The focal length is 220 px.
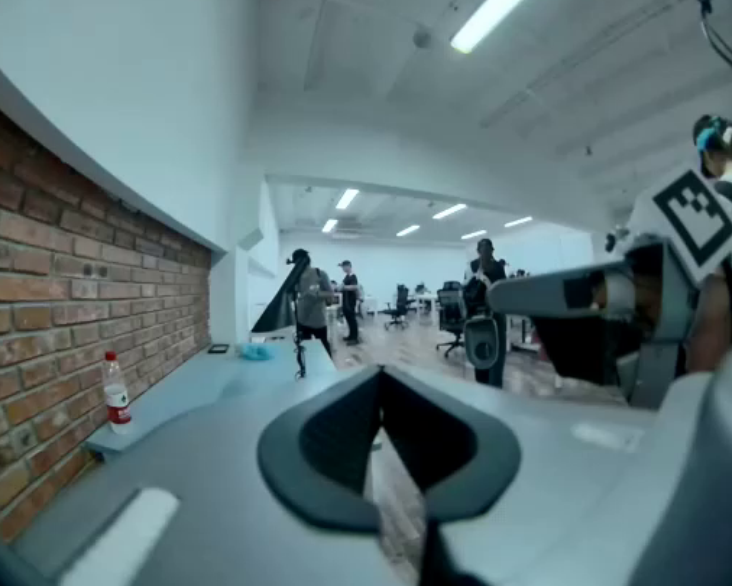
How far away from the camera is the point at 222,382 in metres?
0.84

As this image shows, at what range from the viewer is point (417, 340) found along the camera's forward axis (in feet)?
14.21

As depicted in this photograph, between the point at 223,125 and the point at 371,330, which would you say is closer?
the point at 223,125

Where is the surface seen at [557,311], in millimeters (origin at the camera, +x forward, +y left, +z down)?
(114, -123, 16)

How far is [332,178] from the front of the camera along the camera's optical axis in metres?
1.81

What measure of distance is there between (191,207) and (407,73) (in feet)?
7.76

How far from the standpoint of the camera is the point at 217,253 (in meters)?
1.44

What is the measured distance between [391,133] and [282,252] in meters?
3.78

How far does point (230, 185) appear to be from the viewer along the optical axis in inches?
53.53

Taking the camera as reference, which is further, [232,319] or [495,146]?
[495,146]

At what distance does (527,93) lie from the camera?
151.8 centimetres

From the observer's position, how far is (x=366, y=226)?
5.03 m

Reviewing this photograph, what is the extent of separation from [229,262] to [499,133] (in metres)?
3.96

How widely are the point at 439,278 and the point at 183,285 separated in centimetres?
539.8

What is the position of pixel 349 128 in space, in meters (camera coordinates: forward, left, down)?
(1.822, 0.184, -1.653)

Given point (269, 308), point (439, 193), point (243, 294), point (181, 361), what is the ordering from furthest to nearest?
point (439, 193) → point (243, 294) → point (181, 361) → point (269, 308)

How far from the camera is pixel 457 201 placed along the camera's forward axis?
2420mm

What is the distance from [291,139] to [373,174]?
85.9 centimetres

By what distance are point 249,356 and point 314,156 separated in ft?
5.64

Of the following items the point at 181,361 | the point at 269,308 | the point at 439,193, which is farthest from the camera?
the point at 439,193

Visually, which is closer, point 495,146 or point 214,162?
point 214,162

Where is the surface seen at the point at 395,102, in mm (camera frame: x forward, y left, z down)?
(1957, -334, -2218)

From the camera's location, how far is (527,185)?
107.08 inches
